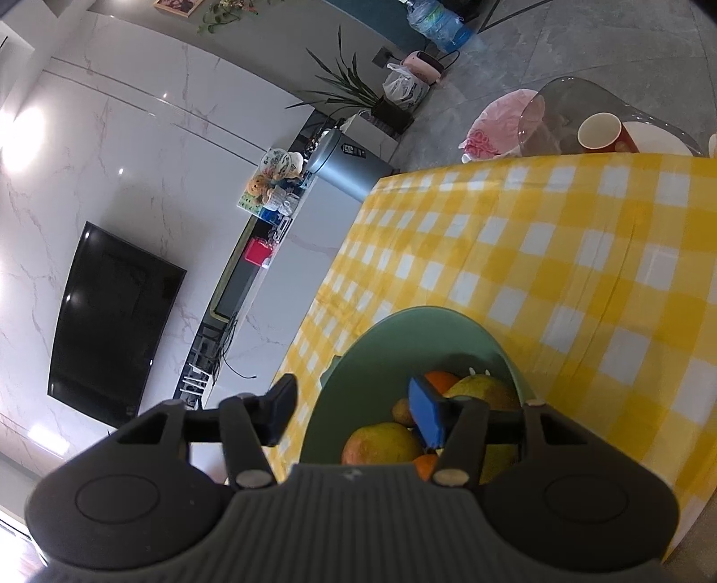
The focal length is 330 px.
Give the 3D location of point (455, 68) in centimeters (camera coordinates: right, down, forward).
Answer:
(60.8, -138.1, 157.5)

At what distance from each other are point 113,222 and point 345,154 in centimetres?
136.1

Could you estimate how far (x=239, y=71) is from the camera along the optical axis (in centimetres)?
156.8

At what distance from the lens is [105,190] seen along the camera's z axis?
4.840 ft

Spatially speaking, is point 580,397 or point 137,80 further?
point 137,80

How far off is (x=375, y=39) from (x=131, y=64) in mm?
1595

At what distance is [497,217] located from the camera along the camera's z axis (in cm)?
29.5

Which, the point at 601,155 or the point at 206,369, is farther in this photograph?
the point at 206,369

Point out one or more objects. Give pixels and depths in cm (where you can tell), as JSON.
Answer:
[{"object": "red cup", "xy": [603, 132], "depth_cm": 34.0}, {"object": "clear chair", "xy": [560, 117]}]

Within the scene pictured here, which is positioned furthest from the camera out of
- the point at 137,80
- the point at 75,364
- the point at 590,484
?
the point at 75,364

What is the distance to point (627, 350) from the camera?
14.8 centimetres

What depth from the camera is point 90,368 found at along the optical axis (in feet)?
5.230

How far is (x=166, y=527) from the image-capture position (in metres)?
0.039

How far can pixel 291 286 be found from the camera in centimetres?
175.9

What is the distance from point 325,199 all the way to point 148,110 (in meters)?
1.215

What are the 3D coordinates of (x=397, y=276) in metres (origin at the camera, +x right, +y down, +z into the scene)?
(0.054, -0.031, 0.406)

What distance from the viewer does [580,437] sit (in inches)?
2.44

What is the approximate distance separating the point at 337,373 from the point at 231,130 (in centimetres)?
186.9
